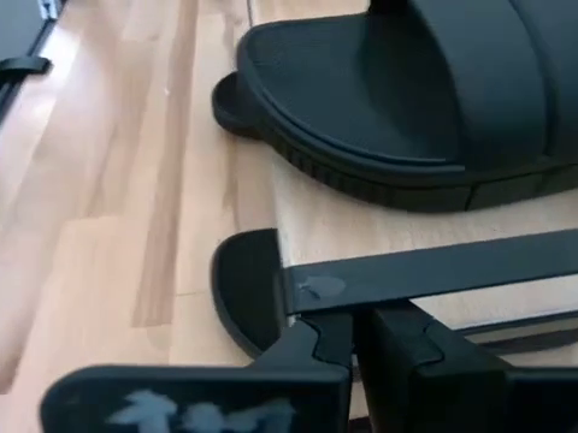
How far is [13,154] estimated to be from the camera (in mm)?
374

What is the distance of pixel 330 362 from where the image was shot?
0.058m

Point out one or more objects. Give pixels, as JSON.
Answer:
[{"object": "top board", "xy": [491, 267]}]

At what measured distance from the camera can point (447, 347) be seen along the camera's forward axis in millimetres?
62

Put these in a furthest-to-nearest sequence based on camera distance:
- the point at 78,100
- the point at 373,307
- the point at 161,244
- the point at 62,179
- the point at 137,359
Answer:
the point at 78,100 > the point at 62,179 > the point at 161,244 > the point at 137,359 > the point at 373,307

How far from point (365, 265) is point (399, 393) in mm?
36

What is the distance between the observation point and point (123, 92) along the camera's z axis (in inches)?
16.82

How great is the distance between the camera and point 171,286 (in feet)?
0.929

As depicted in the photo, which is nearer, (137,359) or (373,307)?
(373,307)

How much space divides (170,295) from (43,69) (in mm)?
336

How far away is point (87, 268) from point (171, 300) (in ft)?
0.235

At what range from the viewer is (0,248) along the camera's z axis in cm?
31.1

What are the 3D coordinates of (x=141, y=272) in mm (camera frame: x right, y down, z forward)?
(-107, 41, 292)

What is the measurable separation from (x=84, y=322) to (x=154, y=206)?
103 millimetres

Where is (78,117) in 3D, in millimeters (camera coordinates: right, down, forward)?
(-208, -99, 403)

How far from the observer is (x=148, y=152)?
14.51 inches

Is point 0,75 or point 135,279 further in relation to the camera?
point 0,75

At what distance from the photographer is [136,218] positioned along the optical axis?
0.322 metres
